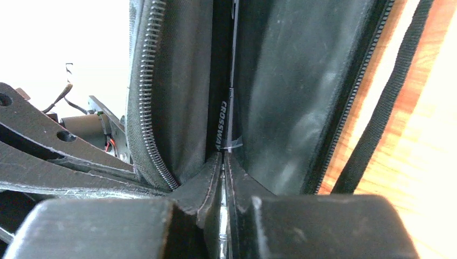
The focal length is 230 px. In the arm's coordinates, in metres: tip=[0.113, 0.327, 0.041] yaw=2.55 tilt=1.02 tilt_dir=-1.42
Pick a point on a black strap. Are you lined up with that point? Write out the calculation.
Black strap: at (351, 175)
Going straight down, the gripper lands at: (216, 156)
Error right in the picture: about 0.071 m
Error up in the picture: about 0.000 m
Picture right, in the arm's axes = (cos(yaw), sin(yaw)) = (cos(2.55), sin(2.55)) = (-0.830, 0.558)
Picture up, in the arm's axes = (-sin(yaw), cos(yaw)) = (-0.558, -0.830)
Move = error right * picture right + error up * picture up = 0.071 * (-0.830, 0.558) + 0.000 * (-0.558, -0.830) = (-0.059, 0.040) m
New position = tip + move = (0.113, 0.327) + (-0.059, 0.040) = (0.054, 0.367) m
Distance to move = sqrt((-0.059)^2 + 0.040^2) = 0.071 m
Lined up (within 0.02 m)? 0.071 >= 0.02, so no
